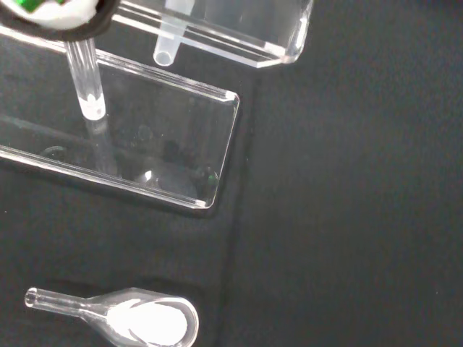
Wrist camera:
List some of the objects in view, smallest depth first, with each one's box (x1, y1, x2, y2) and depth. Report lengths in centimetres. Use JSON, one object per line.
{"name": "clear test tube", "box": [64, 38, 106, 121], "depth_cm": 24.4}
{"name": "clear glass flask", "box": [25, 288, 199, 347], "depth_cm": 27.8}

